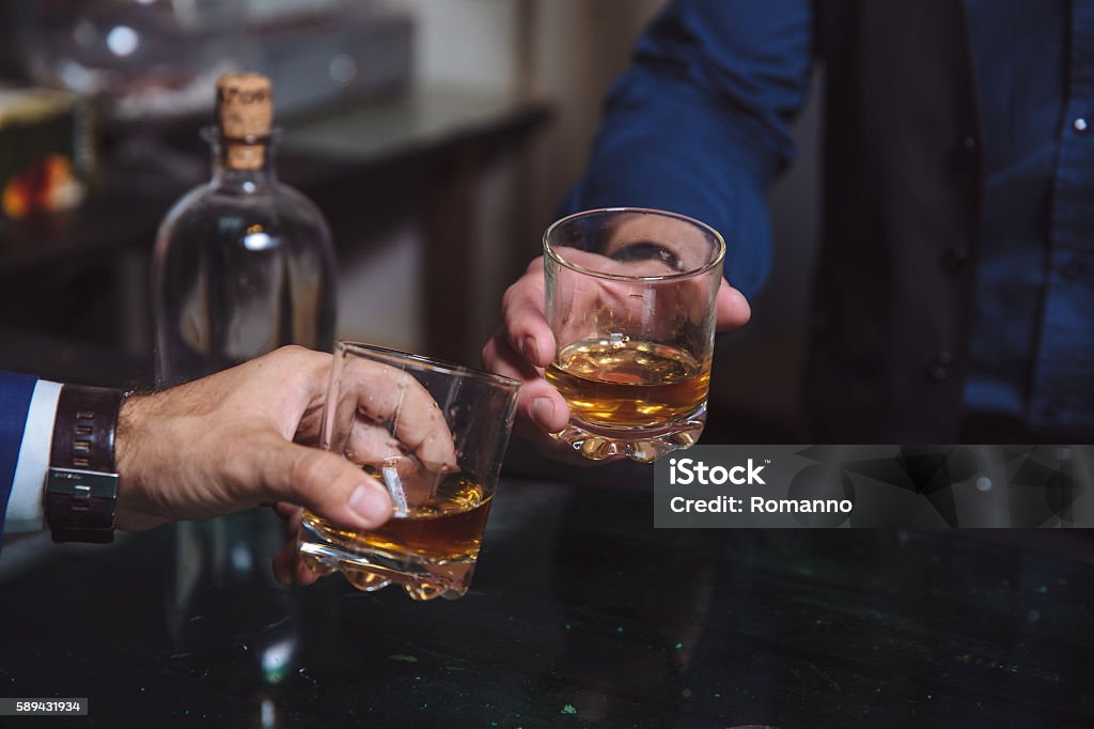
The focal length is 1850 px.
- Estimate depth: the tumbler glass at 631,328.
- approximately 807 mm
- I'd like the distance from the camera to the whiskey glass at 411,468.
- approximately 749 mm
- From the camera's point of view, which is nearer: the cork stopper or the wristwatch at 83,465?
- the wristwatch
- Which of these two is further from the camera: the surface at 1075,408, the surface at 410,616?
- the surface at 1075,408
